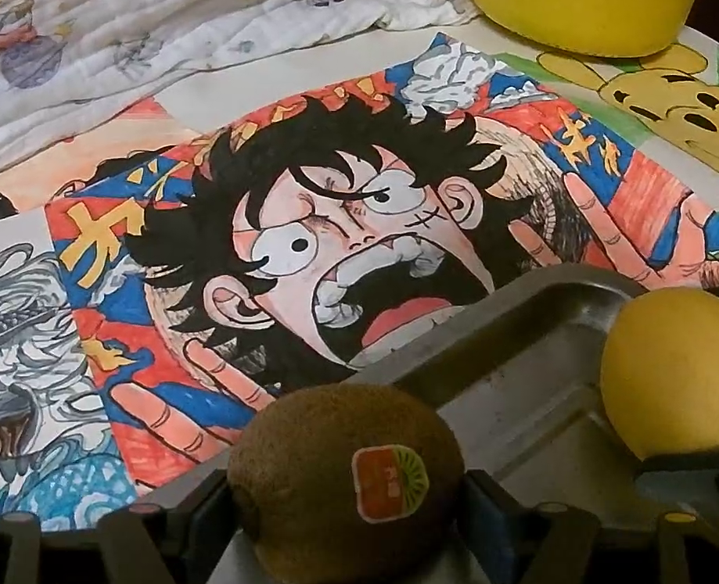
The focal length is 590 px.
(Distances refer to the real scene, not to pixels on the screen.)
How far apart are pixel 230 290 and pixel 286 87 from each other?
17.3 cm

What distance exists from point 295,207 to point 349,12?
21.1 cm

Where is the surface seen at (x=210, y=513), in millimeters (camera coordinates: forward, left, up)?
(117, 33, -48)

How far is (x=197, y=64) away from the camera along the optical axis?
352mm

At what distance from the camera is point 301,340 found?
215 mm

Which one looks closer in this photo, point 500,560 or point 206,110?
point 500,560

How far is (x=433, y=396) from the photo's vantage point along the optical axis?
0.194 metres

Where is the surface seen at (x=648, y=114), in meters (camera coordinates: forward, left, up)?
(0.317, -0.179, 0.113)

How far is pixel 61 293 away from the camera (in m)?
0.231

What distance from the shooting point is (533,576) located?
3.09 inches

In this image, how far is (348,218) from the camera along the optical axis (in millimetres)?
255

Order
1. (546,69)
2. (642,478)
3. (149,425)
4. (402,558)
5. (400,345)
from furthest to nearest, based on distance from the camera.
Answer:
(546,69) > (400,345) > (149,425) > (642,478) > (402,558)

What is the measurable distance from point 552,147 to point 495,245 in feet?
0.221

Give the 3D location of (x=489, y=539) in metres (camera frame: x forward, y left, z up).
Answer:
(0.119, -0.029, -0.055)

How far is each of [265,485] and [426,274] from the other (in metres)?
0.125

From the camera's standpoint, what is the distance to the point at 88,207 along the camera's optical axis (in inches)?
10.72

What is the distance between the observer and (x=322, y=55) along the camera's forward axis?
0.376 m

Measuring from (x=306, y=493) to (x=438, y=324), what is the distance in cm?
10.5

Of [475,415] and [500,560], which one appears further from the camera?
[475,415]

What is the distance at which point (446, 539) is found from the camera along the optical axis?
0.527 feet

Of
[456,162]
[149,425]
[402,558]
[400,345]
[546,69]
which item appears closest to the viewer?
[402,558]

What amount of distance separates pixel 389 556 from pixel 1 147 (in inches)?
12.03

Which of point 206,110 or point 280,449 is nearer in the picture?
point 280,449
